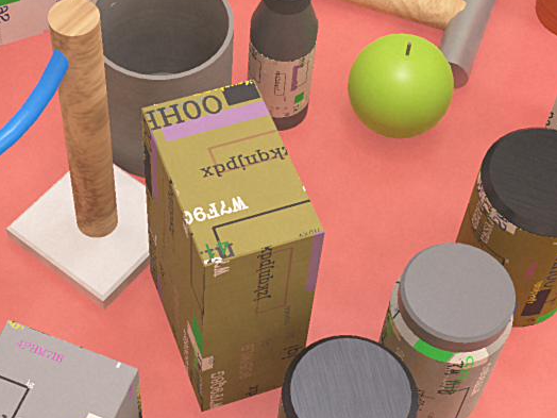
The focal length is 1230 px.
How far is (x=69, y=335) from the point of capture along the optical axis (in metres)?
0.74

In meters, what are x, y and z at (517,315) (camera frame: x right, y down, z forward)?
(0.142, 0.063, 0.743)

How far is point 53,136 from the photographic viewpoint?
0.82 metres

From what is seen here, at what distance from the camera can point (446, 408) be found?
2.261 ft

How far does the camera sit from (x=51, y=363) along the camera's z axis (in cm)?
58.6

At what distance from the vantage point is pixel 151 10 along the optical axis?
0.80 meters

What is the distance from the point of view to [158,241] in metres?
0.70

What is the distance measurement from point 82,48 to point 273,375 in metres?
0.22

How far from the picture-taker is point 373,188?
811 millimetres

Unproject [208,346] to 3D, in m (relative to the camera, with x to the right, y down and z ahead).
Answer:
(-0.037, 0.072, 0.649)

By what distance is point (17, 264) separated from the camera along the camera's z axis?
763 mm

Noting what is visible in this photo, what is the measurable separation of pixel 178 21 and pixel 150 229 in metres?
0.16

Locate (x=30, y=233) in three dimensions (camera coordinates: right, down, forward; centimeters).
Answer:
(-15.4, 1.5, 75.9)

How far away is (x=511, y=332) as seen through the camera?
0.76 meters
